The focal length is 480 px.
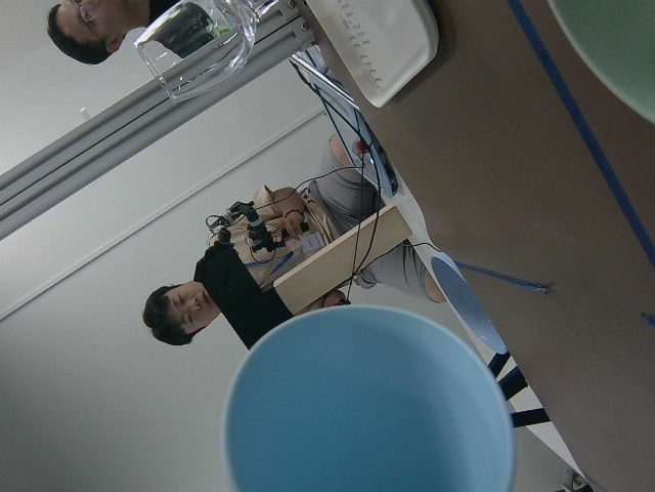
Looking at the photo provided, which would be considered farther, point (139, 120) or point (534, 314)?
point (139, 120)

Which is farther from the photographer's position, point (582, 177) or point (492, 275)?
point (492, 275)

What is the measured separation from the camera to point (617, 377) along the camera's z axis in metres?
0.43

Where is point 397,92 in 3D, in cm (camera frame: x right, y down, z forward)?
(7.3, -16.3, 49.9)

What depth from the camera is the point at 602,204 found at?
30.5 centimetres

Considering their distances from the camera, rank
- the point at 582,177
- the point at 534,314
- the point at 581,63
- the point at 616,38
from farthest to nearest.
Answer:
the point at 534,314, the point at 582,177, the point at 581,63, the point at 616,38

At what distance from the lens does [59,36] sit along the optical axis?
1.40m

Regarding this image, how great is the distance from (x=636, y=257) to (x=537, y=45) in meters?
0.15

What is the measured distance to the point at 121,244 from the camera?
243.2 cm

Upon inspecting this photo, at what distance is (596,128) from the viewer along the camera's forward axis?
26.9cm

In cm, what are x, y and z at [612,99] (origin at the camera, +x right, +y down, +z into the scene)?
(14.7, -7.7, 24.5)

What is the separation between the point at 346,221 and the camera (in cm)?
162.7

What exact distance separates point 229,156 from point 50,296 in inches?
45.48

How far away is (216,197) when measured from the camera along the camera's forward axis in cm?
246.6

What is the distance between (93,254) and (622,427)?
2.44 meters

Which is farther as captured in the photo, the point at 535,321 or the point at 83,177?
the point at 83,177

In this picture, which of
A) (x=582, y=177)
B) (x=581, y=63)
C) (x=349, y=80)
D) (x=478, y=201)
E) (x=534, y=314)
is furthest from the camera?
(x=349, y=80)

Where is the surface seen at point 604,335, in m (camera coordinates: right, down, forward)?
(0.238, 0.075, 0.409)

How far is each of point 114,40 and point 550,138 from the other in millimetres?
1504

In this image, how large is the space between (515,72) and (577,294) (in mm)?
208

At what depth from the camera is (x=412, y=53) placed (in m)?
0.41

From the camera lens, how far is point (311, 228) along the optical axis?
1.63 m

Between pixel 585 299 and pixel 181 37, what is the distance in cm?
41.6
